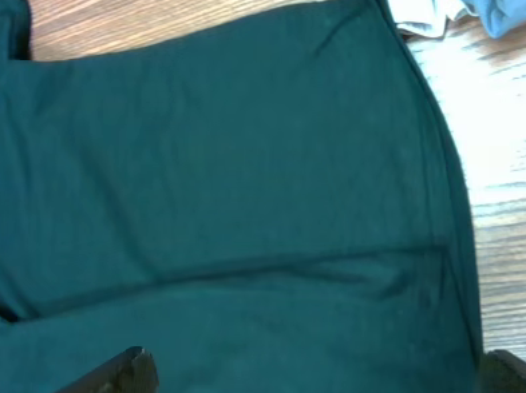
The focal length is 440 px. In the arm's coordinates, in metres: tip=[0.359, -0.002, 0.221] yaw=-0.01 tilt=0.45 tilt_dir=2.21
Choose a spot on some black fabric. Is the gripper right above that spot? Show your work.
Black fabric: pixel (181, 197)
Where the gripper would land: (406, 239)
Error right in the image ≈ -0.186 m
Error up in the image ≈ 0.028 m
Image right, in the arm's axes = (cos(yaw), sin(yaw)) = (cos(-0.01), sin(-0.01)) = (1.000, -0.010)
Image up, in the arm's axes = (-sin(yaw), cos(yaw)) = (0.010, 1.000)
Move = error right · image right + error up · image up = -0.186 · (1.000, -0.010) + 0.028 · (0.010, 1.000) = (-0.186, 0.030) m
Target = tip + move = (0.359, -0.002) + (-0.186, 0.030) = (0.173, 0.028) m
Length of the move = √((-0.186)² + 0.030²) = 0.188 m
Lined up (within 0.02 m)? 0.188 ≥ 0.02, so no
